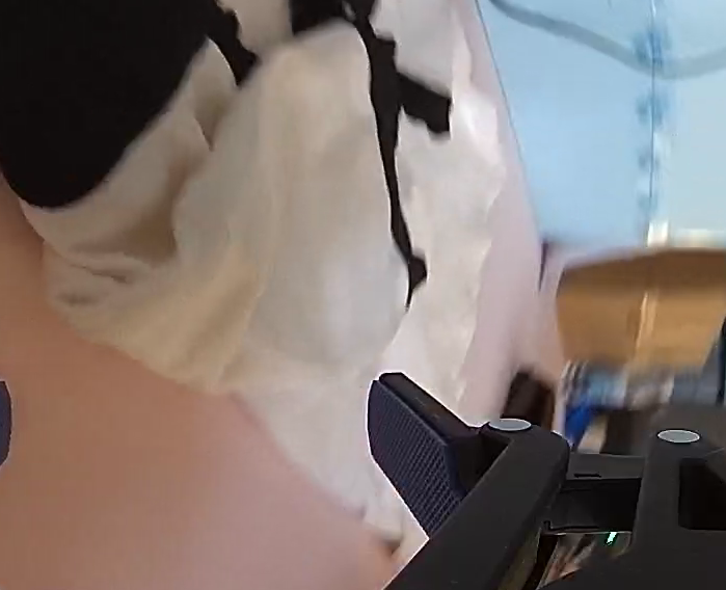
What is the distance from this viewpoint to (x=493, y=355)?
70.8 centimetres

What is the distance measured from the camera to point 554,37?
596 mm

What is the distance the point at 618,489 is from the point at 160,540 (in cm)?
16.2

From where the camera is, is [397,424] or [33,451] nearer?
[397,424]

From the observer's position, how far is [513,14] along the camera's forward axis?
1.905 ft

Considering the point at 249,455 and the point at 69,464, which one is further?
the point at 249,455

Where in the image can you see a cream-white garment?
(273, 231)

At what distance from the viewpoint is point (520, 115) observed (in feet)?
2.350

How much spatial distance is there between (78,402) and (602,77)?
1.881ft

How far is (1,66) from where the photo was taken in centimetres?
13.4

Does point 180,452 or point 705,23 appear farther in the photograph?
point 705,23

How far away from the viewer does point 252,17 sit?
226mm

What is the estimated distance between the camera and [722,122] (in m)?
0.654

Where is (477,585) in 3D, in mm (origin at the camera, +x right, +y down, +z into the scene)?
(12, 28, 72)

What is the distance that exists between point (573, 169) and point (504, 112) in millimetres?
137

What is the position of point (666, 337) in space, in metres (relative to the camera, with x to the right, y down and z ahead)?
(0.521, 0.081, 1.258)

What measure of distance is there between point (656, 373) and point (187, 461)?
4.498ft

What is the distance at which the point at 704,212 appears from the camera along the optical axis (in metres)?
0.822
